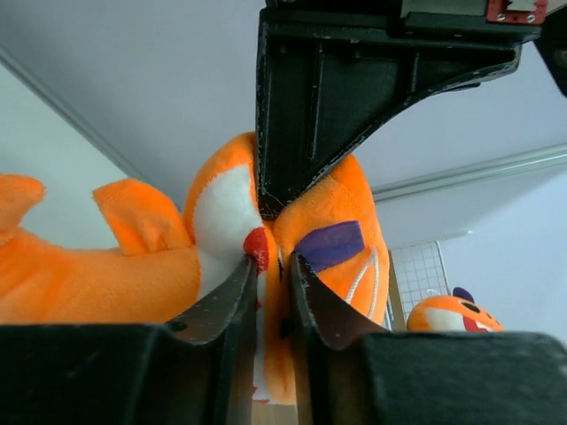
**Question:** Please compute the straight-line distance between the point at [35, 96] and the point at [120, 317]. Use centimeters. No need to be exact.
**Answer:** 49 cm

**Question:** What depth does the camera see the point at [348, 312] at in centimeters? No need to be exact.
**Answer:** 9 cm

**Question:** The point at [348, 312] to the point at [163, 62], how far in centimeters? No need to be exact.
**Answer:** 56 cm

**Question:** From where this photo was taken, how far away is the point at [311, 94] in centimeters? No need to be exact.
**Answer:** 14 cm

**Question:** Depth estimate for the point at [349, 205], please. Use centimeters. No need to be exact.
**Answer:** 15 cm

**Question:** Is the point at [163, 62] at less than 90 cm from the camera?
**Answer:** yes

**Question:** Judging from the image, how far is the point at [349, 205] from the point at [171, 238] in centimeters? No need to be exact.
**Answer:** 8 cm

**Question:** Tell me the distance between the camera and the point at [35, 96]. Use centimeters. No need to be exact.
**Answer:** 48 cm

